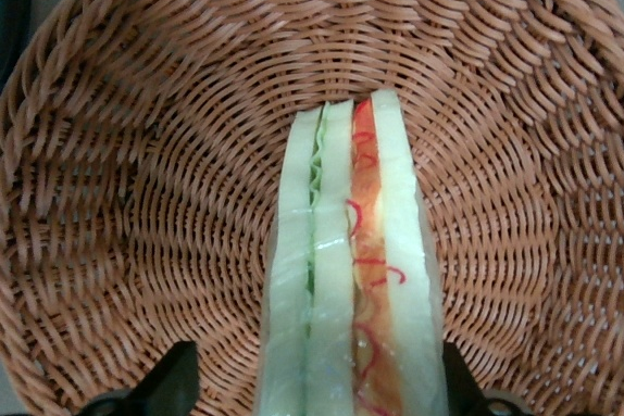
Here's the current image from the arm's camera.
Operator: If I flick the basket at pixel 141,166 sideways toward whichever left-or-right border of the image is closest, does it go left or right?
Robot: Left
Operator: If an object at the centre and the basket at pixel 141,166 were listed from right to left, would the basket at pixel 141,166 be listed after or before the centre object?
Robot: After
